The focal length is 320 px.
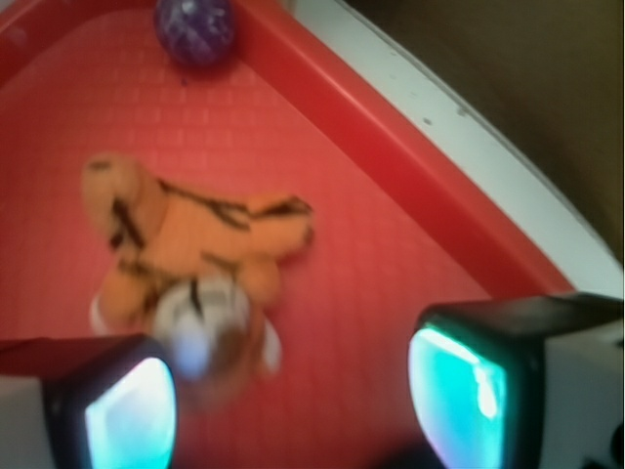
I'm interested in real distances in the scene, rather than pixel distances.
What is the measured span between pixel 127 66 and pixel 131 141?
3.1 centimetres

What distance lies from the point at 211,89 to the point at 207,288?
0.080 m

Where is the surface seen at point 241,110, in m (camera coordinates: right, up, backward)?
(-0.020, 0.047, -0.117)

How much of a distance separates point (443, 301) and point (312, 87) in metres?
0.089

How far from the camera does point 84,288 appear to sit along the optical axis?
9.8 centimetres

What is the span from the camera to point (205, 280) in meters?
0.075

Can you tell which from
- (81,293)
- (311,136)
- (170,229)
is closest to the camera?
(170,229)

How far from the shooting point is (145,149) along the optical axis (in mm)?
109

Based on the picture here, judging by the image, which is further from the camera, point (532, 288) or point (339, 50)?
point (339, 50)

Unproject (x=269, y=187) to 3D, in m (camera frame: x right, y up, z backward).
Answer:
(-0.010, 0.018, -0.113)

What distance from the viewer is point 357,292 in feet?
0.364

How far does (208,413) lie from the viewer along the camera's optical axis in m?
0.096

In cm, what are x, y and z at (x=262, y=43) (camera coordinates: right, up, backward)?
(-1.2, 6.9, -11.0)

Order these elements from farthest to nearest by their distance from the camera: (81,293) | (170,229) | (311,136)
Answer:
(311,136)
(81,293)
(170,229)

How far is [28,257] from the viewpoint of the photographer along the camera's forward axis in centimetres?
9.7

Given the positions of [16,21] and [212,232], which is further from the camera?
[16,21]

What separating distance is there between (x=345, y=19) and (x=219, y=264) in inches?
4.86

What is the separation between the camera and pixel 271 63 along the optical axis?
114 millimetres

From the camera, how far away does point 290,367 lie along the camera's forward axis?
10.2cm

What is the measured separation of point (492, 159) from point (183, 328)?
0.449ft

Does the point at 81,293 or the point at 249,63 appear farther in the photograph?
the point at 249,63

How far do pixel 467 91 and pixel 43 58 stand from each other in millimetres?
173

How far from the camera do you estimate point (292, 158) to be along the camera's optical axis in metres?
0.116
